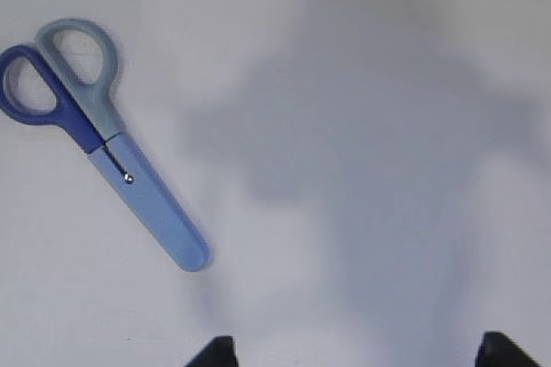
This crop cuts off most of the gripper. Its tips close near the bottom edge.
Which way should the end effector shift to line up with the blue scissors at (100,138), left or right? left
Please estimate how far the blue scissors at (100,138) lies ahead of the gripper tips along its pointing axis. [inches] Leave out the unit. 5.8
